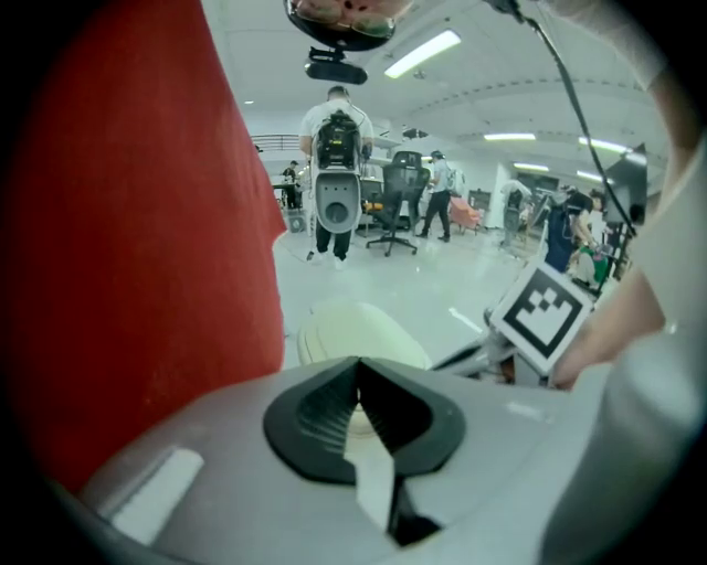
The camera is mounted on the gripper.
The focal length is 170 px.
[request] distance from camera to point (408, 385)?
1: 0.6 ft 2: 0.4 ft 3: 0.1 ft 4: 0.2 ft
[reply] 4
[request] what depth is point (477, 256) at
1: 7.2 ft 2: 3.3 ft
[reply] 1
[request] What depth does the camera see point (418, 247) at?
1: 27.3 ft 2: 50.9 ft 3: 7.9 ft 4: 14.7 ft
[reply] 3
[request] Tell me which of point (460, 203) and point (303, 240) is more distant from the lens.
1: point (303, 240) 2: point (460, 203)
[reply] 2
